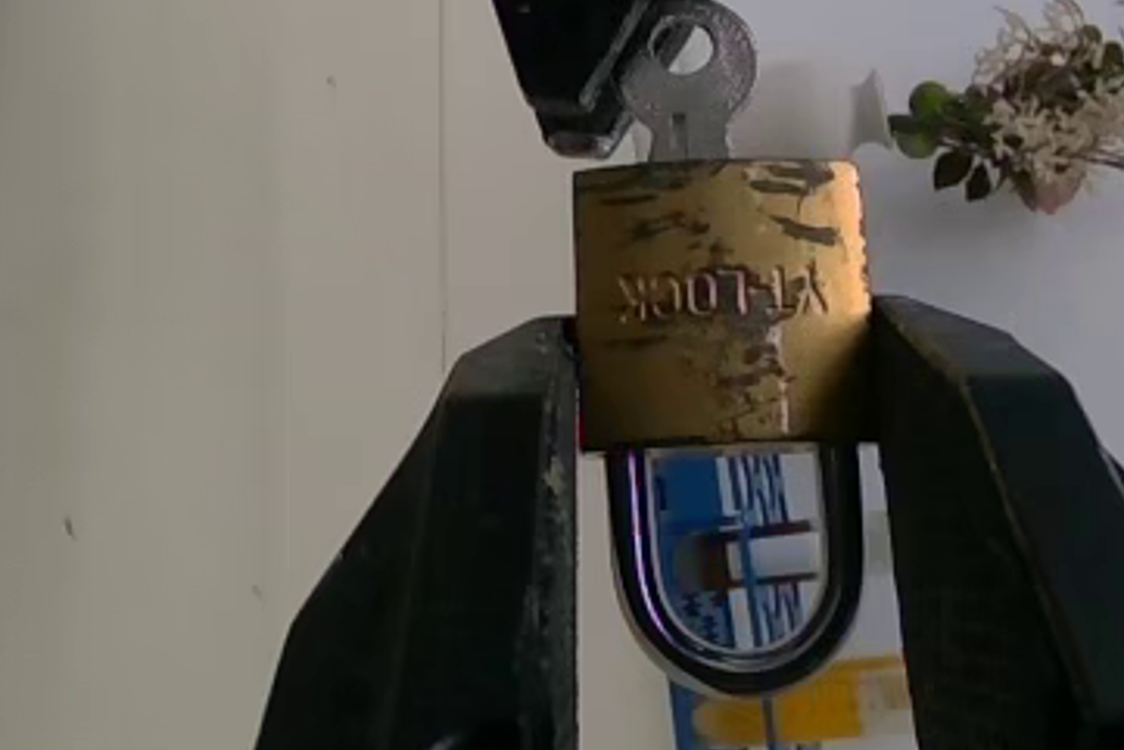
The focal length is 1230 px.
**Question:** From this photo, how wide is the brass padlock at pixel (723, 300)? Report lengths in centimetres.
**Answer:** 2.4

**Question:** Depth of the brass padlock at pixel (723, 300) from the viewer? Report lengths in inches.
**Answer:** 3.9

